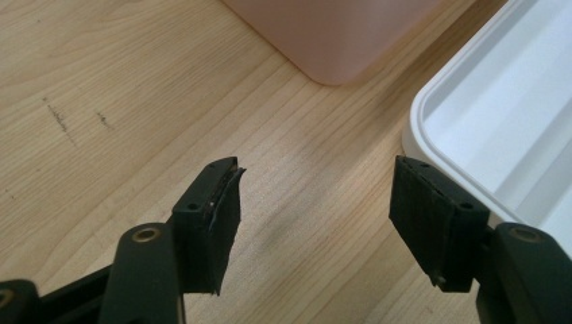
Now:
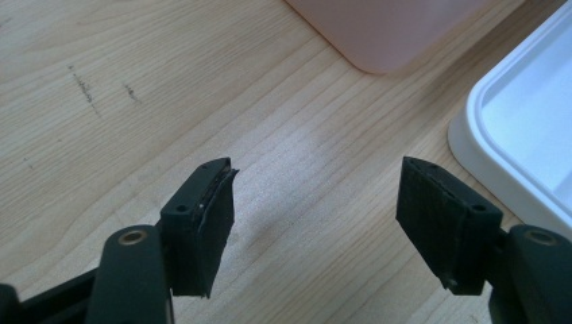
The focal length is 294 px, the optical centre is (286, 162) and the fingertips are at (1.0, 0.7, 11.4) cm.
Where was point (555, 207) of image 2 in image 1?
[497, 209]
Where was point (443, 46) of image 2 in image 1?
[396, 53]
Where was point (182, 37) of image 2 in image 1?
[149, 62]
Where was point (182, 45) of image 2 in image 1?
[149, 70]
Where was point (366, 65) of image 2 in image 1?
[322, 77]
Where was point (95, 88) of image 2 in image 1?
[69, 117]
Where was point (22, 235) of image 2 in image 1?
[8, 262]
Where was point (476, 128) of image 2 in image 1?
[419, 135]
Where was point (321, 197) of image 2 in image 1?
[286, 205]
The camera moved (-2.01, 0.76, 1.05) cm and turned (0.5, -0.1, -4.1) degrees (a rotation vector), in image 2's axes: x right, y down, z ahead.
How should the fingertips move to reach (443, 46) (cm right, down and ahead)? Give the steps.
In image 1: (396, 53)
Lens distortion: small
Corrected for the turn = (396, 53) rotated by (-0.5, 0.1, 4.1) degrees = (404, 64)
Parallax in x = 404 - 443 = -39 px
Pixels from centre = 404 - 286 = 118 px
Depth = (focal length × move right - pixels from centre × move ahead) / parallax = (294 × (-2.01) - 118 × 1.05) / (-39) = (-590.94 - 123.9) / (-39) = -714.84 / (-39) = 18.3 cm
Right of the camera ≈ 9.9 cm
Down from the camera ≈ -7.3 cm
Offset = (right, down, depth) - fingertips = (9.9, -7.3, 18.3) - (1.0, 0.7, 11.4) = (8.9, -8.0, 6.9) cm
Between the fingers? no
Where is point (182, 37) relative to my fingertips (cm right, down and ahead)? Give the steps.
In image 1: (149, 62)
Lens distortion: small
Corrected for the turn = (149, 62) rotated by (-0.5, 0.1, 4.1) degrees = (157, 55)
Parallax in x = 157 - 182 = -25 px
Pixels from centre = 157 - 286 = -129 px
Depth = (focal length × move right - pixels from centre × move ahead) / parallax = (294 × (-2.01) - (-129) × 1.05) / (-25) = (-590.94 - (-135.45)) / (-25) = -455.49 / (-25) = 18.2 cm
Right of the camera = (x - centre x) × depth / focal length = (182 - 286) × 18.2 / 294 = -6.4 cm
Down from the camera = (y - centre y) × depth / focal length = (37 - 162) × 18.2 / 294 = -7.7 cm
Offset = (right, down, depth) - fingertips = (-6.4, -7.7, 18.2) - (1.0, 0.7, 11.4) = (-7.4, -8.4, 6.8) cm
Between the fingers? no
